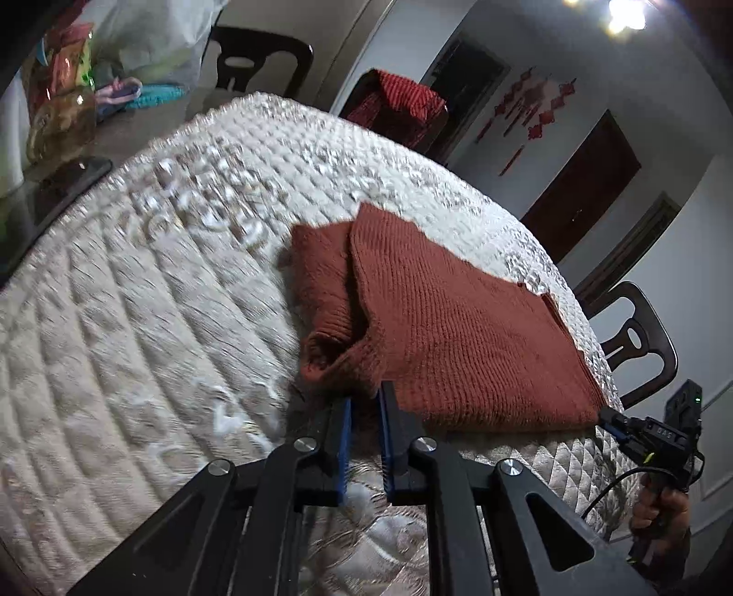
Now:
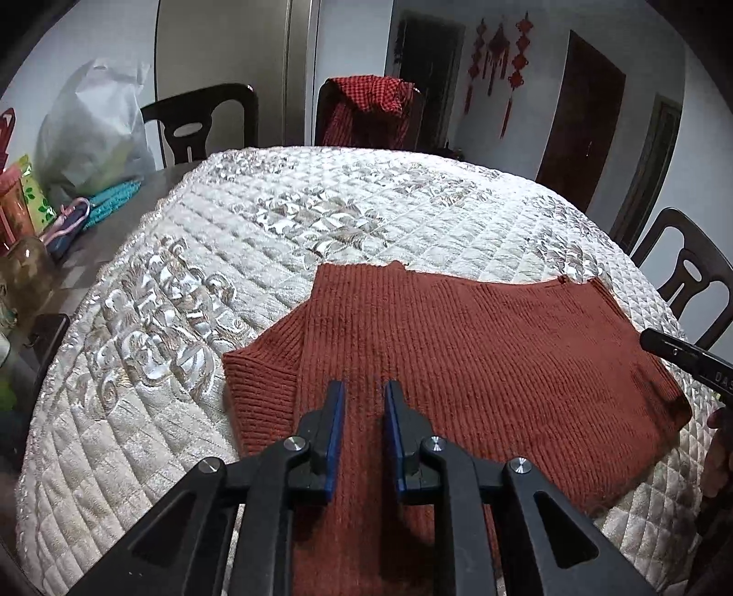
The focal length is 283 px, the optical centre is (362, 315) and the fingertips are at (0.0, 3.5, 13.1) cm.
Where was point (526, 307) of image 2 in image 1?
[493, 288]
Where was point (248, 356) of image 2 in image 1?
[316, 232]
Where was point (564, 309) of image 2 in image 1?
[518, 301]
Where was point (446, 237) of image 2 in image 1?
[443, 225]
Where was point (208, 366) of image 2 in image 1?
[265, 235]
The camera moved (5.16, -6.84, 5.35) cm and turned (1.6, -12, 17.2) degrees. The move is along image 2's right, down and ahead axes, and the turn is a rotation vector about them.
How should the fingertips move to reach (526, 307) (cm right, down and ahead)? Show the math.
In image 1: (493, 288)
Lens distortion: too large to triangulate
Depth ≈ 20.2 cm
Right of the camera ≈ 13.3 cm
Down from the camera ≈ -0.6 cm
From the fingertips = (right, down, depth) - fingertips = (13.3, -0.6, 20.2) - (0.0, 3.5, 13.1) = (13.3, -4.1, 7.1) cm
Would closing now pinch that exact spot? no
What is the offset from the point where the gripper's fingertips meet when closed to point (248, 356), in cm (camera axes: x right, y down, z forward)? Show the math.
In image 1: (316, 232)
Lens distortion: small
With the camera's turn undone = (316, 232) rotated by (-1.6, 12, -17.2) degrees = (354, 250)
Shift in x = 354 - 248 = 106 px
Pixels from centre = 354 - 362 = -8 px
Depth = (focal length · move right - pixels from centre · move ahead) / shift = (283 · 5.16 - (-8) · 5.35) / 106 = (1460.28 - (-42.8)) / 106 = 1503.08 / 106 = 14.2 cm
Right of the camera ≈ -6.1 cm
Down from the camera ≈ 2.2 cm
From the fingertips = (right, down, depth) - fingertips = (-6.1, 2.2, 14.2) - (0.0, 3.5, 13.1) = (-6.1, -1.3, 1.1) cm
Would closing now pinch that exact spot? no
